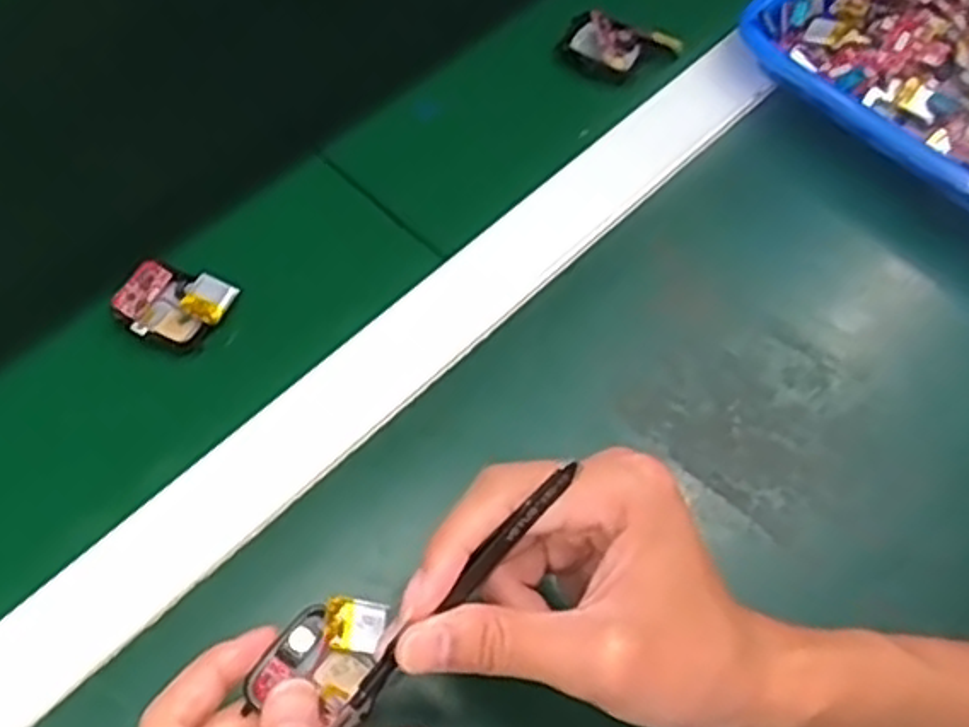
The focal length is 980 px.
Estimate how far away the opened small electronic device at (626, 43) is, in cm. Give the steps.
Edge pixels: (572, 20), (678, 57)
Real span ≈ 6.2 cm
Span in the image = √((678 − 572)² + (57 − 20)²) = 112 px
Distance = focal length × real span ÷ span in the image = 980 × 6.2 ÷ 112 = 54.2 cm
